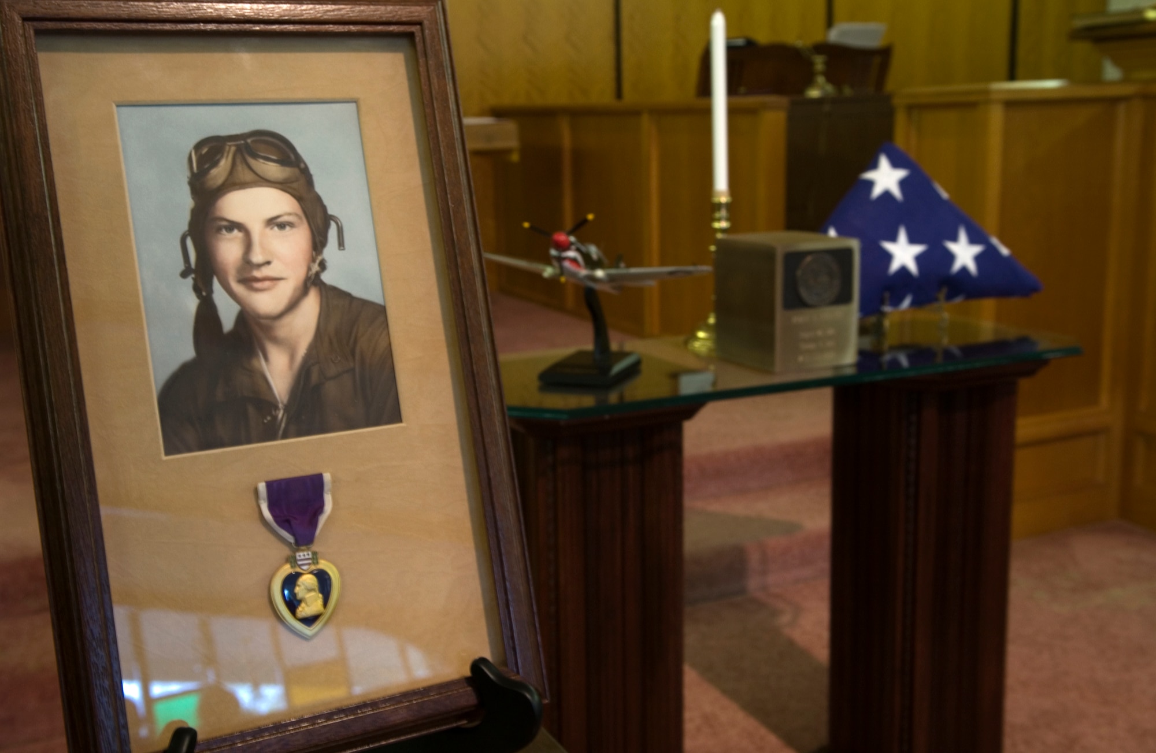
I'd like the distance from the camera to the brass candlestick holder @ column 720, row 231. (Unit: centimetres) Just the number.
302
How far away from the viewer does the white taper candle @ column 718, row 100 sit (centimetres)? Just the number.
285
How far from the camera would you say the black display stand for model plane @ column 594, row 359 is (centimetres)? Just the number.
278
